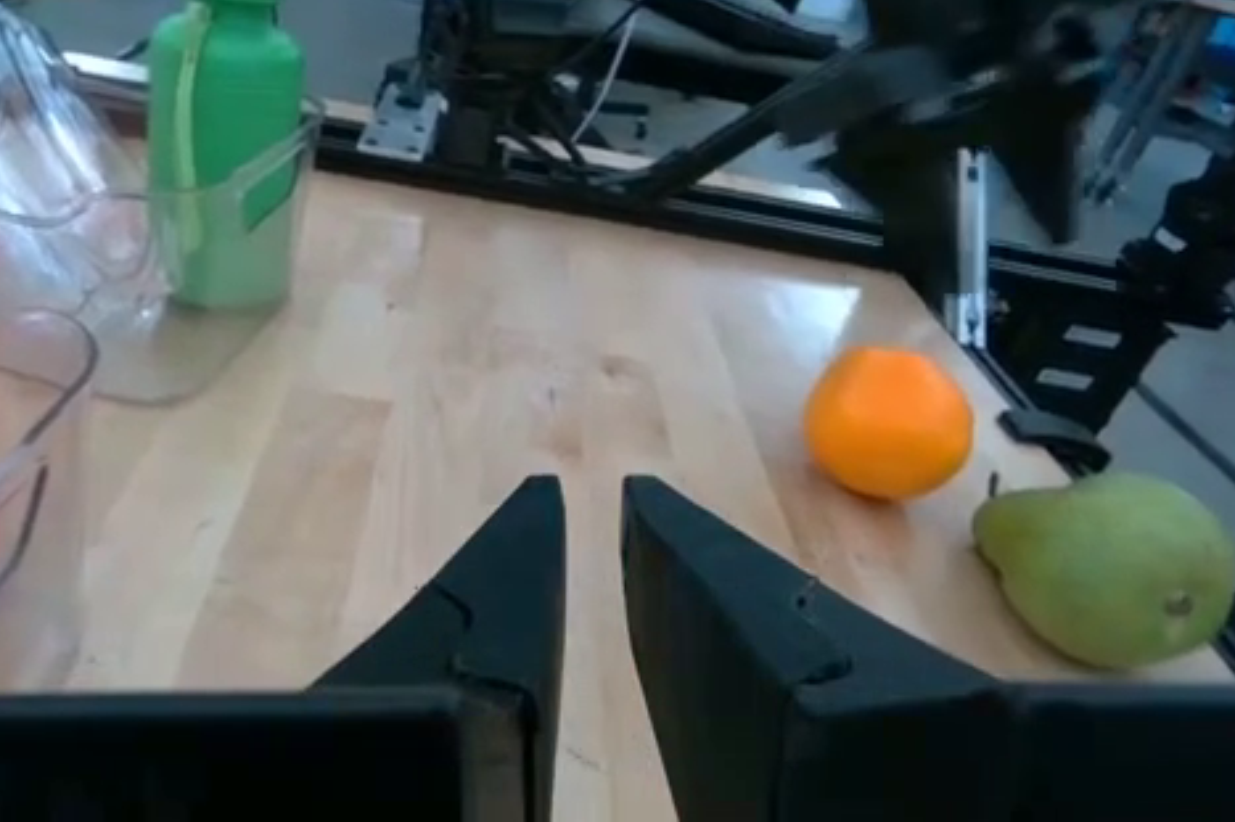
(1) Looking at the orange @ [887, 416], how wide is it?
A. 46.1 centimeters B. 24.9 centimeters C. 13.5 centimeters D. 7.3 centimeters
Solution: D
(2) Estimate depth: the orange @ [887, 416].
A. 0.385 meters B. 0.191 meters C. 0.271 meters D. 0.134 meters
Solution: A
